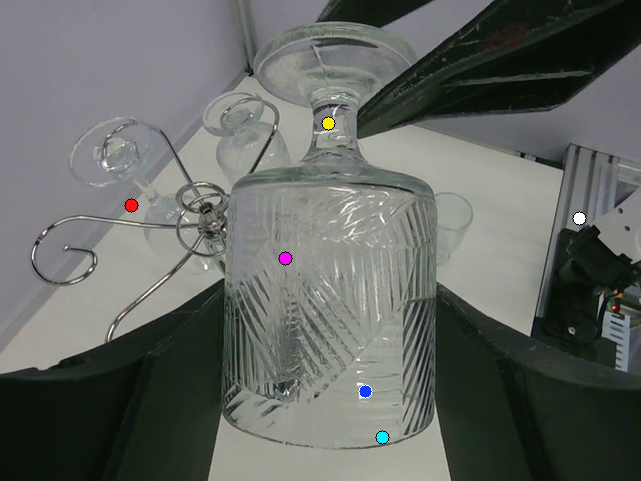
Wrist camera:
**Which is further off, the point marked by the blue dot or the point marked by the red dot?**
That would be the point marked by the red dot.

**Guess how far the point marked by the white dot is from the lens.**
I'd say 67.4 centimeters.

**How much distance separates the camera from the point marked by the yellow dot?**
Close to 12.8 centimeters.

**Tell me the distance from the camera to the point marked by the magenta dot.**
Close to 10.3 centimeters.

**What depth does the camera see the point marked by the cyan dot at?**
Looks like 10.2 centimeters.

